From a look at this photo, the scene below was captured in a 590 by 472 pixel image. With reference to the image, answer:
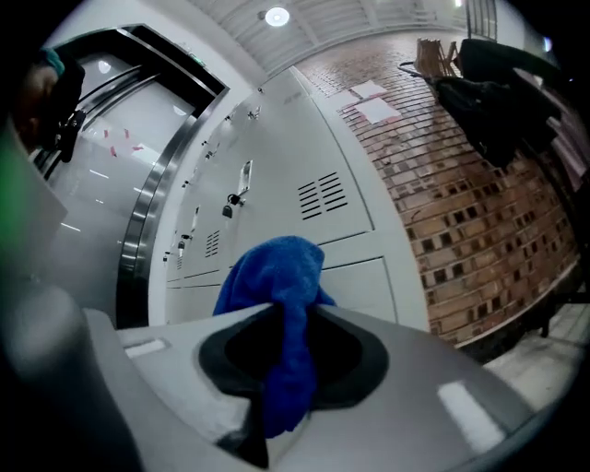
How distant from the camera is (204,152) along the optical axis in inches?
31.91

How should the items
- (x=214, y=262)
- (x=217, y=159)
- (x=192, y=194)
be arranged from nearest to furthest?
(x=214, y=262) < (x=217, y=159) < (x=192, y=194)

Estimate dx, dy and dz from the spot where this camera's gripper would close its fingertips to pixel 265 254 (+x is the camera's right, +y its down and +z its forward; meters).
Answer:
(-0.018, -0.037, 0.003)

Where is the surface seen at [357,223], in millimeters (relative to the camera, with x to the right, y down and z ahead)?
(72, -13, 156)

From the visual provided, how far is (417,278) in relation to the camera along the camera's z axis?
10.8 centimetres

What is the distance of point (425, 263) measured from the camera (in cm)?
11.3

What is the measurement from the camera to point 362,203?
15.9cm

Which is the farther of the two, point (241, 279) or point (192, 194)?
point (192, 194)

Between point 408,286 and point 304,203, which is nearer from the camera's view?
point 408,286

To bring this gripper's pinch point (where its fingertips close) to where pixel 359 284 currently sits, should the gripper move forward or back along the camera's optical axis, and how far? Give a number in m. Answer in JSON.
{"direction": "forward", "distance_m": 0.030}

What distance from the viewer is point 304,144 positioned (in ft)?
0.811

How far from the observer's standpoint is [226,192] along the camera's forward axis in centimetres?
36.0

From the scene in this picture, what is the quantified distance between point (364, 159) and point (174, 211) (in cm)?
95.4

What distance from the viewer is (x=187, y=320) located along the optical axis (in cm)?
31.4

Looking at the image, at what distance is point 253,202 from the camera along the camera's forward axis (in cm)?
27.3

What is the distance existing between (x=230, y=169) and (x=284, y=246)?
0.423m

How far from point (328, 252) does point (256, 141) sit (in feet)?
1.301

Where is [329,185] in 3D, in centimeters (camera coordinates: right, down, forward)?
(4.8, -7.1, 19.1)

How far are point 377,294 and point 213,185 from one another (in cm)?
55.0

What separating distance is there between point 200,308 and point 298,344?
1.078 feet

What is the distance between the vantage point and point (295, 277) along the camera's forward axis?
0.100 metres

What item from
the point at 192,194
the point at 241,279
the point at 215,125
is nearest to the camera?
the point at 241,279

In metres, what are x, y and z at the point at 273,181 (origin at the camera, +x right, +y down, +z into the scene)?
(-0.045, -0.105, 0.260)

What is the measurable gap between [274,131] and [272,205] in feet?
0.829

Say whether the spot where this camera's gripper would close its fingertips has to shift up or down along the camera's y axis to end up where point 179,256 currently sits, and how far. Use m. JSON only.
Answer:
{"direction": "down", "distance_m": 0.036}

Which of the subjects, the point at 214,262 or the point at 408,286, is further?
the point at 214,262

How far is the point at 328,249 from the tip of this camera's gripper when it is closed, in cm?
8.3
